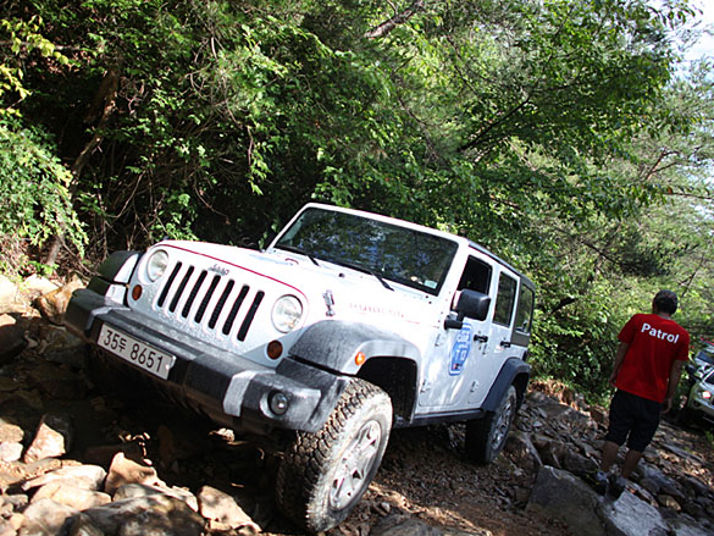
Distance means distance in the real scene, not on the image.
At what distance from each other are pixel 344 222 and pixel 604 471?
324 cm

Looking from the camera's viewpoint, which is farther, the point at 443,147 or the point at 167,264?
the point at 443,147

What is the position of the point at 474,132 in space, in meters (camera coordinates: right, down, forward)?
(1.83, -2.12, 8.54)

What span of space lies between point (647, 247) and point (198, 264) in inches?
495

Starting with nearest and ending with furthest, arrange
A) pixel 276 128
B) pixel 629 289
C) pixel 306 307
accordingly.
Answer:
pixel 306 307 < pixel 276 128 < pixel 629 289

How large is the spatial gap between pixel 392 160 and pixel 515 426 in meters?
3.71

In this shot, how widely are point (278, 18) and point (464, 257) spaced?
3598mm

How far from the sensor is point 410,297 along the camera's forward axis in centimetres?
361

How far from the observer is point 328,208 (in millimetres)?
4499

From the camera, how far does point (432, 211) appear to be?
24.2ft

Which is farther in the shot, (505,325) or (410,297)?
(505,325)

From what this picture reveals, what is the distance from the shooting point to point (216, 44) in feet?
18.6

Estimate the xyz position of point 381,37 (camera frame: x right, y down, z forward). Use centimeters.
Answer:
(31, -299, 704)

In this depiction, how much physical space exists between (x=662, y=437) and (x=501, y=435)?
662 centimetres

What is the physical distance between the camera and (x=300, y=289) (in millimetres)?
2866

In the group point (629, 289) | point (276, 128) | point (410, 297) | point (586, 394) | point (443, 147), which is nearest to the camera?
point (410, 297)

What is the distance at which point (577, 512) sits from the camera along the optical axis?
14.0ft

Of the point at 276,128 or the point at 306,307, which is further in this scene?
the point at 276,128

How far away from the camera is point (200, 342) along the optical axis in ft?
9.48

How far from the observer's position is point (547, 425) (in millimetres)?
7386

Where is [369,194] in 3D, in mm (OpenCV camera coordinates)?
(165, -1003, 7455)

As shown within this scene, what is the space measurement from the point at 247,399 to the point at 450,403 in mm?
2062

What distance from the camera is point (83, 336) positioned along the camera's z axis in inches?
122
